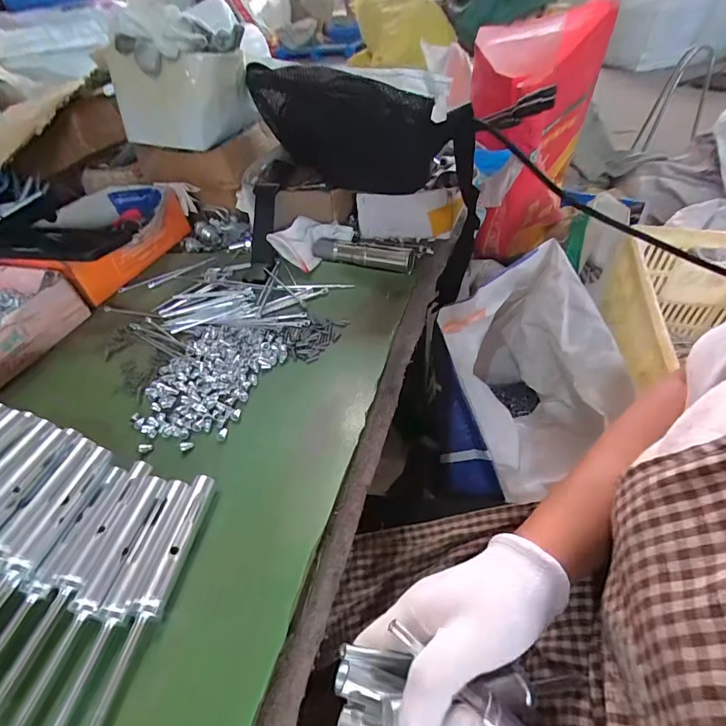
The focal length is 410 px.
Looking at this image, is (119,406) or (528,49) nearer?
(119,406)

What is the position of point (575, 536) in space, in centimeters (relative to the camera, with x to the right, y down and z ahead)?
(12.9, 10.5, 24.7)

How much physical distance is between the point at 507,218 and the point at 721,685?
101.4cm

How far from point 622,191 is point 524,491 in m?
1.30

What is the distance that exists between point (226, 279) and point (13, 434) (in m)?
0.26

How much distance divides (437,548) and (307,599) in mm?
160

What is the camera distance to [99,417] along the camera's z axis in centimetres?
36.1

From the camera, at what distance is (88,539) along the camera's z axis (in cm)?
26.9

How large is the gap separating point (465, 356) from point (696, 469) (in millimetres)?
506

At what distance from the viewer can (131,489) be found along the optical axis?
0.29 meters

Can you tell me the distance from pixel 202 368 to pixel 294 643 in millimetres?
246

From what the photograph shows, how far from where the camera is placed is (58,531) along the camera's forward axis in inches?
10.37

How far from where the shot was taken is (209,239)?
22.32 inches

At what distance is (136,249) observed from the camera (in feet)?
1.65

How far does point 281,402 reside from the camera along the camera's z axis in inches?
14.37

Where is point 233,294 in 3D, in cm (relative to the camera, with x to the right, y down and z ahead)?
(-14.7, -7.7, 46.3)

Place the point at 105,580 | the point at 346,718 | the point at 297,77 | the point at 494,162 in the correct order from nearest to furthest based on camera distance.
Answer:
the point at 346,718 < the point at 105,580 < the point at 297,77 < the point at 494,162

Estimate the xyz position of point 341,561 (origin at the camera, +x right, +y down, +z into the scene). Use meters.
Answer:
(-0.014, 0.129, 0.265)

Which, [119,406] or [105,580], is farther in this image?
[119,406]

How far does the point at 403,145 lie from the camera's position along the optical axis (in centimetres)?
47.5

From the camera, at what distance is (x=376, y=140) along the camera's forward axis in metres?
0.49

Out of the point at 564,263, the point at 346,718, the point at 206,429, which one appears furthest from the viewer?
the point at 564,263

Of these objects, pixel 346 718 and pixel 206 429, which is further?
pixel 206 429
